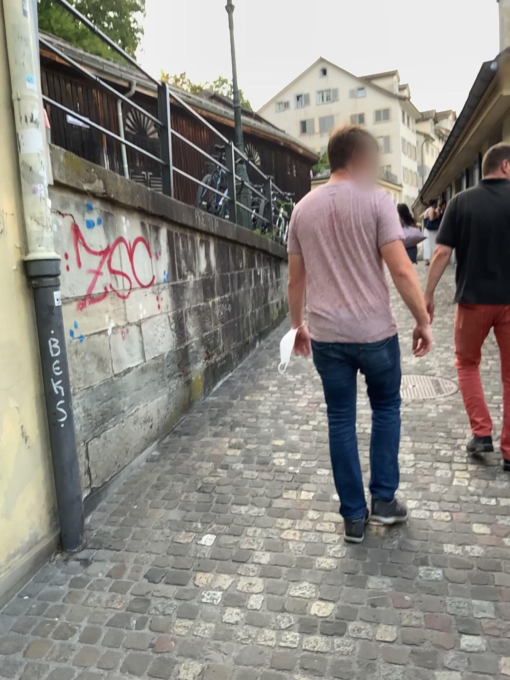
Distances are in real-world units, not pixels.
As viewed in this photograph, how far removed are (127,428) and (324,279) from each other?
1673 millimetres

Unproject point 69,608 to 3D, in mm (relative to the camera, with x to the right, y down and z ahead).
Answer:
(-750, 1084, 2287)

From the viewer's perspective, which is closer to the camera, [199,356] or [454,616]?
[454,616]

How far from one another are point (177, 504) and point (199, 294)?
87.6 inches

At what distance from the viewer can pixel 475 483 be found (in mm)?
3096

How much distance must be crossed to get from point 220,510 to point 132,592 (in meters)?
0.73

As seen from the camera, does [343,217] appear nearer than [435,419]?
Yes

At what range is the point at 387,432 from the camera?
261cm

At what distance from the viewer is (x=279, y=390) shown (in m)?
4.95

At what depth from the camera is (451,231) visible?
3.20 metres

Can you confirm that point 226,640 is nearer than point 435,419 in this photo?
Yes

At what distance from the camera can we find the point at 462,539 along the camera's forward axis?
8.59 feet

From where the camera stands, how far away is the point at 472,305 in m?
3.13

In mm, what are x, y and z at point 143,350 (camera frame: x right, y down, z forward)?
(-741, 83, 3754)

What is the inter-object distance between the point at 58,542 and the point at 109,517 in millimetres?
309

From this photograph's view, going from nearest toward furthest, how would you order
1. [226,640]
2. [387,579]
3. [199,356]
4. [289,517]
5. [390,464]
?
[226,640] < [387,579] < [390,464] < [289,517] < [199,356]

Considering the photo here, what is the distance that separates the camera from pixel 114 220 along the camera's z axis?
3.42 metres

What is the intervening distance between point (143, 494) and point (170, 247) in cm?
192

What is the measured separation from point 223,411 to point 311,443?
929 mm

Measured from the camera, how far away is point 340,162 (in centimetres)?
251

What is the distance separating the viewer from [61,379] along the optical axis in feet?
8.48

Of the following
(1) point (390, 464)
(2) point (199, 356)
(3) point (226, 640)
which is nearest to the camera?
(3) point (226, 640)

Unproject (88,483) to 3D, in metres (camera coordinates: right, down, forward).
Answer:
(-0.89, 0.77, 3.03)
